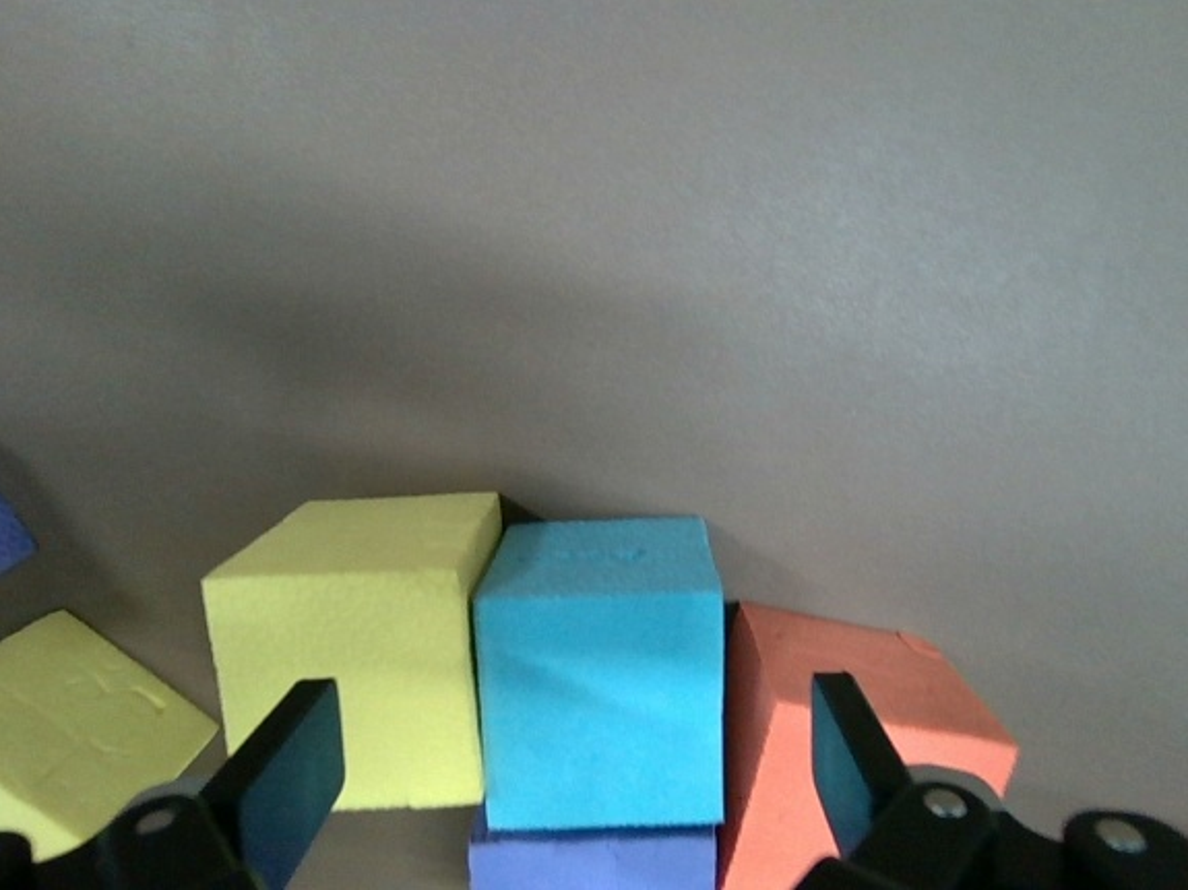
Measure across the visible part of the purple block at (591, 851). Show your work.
Real size ≈ 6.1 cm
Edge pixels: (470, 851), (715, 851)
Apparent size = 715 − 470 = 245 px
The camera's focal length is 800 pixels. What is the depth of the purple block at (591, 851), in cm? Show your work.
Depth = focal length × real size / apparent size = 800 × 6.1 / 245 = 19.9 cm
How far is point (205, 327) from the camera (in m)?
0.234
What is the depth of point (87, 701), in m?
0.227
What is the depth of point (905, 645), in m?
0.243
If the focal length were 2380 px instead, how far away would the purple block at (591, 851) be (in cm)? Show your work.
Depth = focal length × real size / apparent size = 2380 × 6.1 / 245 = 59.3 cm
